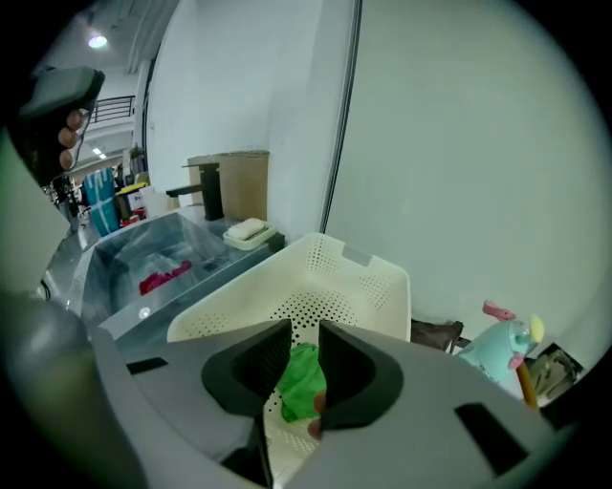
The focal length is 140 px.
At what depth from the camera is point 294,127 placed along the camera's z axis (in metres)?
0.28

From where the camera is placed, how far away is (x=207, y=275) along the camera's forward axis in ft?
0.71

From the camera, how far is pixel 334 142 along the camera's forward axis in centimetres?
41.4

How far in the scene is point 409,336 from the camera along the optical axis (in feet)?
0.51

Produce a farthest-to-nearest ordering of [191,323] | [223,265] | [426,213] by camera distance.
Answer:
[426,213] > [223,265] > [191,323]

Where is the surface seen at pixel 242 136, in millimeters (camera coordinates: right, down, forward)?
(-210, -364, 377)

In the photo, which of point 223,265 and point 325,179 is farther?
point 325,179

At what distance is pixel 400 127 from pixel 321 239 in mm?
424

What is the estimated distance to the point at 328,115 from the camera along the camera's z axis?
324 millimetres

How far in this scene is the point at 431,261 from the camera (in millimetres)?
426

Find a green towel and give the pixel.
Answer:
(304,382)

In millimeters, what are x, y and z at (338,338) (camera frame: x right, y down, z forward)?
(19, 55, 77)

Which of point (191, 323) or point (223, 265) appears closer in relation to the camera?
point (191, 323)

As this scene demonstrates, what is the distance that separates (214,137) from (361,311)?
2.650 ft

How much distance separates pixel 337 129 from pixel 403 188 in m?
0.29

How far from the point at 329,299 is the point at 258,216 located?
32.0 centimetres

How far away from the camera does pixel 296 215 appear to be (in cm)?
39.8

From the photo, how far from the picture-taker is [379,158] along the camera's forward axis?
38.6cm
